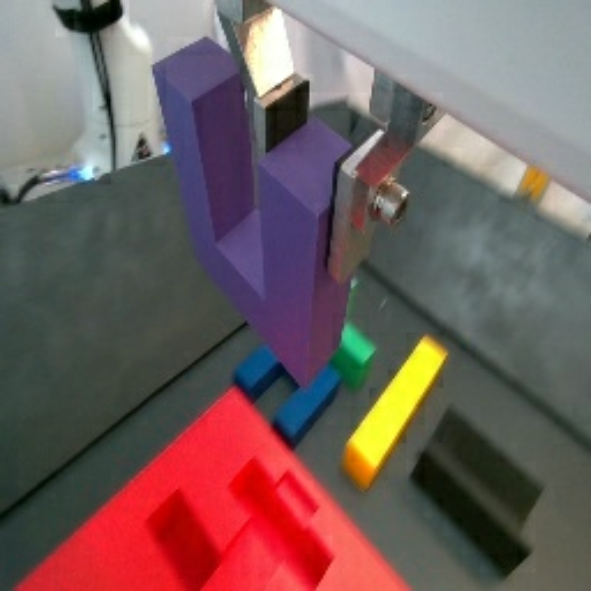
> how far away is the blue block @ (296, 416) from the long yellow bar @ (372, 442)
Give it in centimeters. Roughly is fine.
About 9 centimeters
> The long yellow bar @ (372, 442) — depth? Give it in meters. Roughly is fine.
About 0.42 meters
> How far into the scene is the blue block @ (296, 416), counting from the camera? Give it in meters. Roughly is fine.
About 0.43 meters
